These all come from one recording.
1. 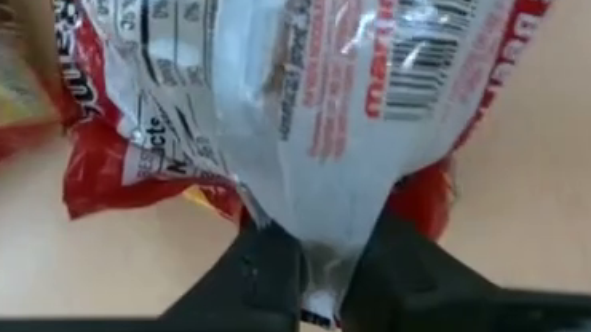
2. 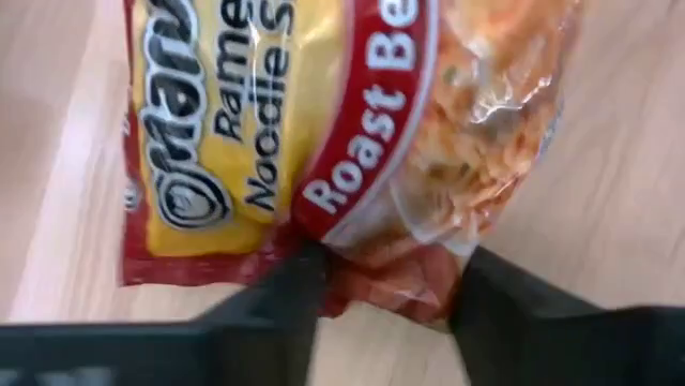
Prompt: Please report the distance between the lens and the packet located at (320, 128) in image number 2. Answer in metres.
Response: The camera is 0.068 m from the packet located at (320, 128) in image number 2.

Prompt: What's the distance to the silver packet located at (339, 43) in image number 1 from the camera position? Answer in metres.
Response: About 0.076 m.

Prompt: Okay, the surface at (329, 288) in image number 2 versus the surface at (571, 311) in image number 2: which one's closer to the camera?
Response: The surface at (571, 311) in image number 2, by the look of it.

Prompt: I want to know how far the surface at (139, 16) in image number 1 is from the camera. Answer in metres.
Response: Maybe 0.081 m.

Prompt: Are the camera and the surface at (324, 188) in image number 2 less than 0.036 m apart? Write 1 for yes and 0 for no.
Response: 0

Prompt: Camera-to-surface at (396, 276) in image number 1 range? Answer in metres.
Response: I'd estimate 0.070 m.

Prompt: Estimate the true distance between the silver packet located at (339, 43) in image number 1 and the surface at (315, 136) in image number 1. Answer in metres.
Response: About 0.015 m, straight-line.

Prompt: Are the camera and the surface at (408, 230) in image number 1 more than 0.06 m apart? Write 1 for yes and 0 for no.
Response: 1

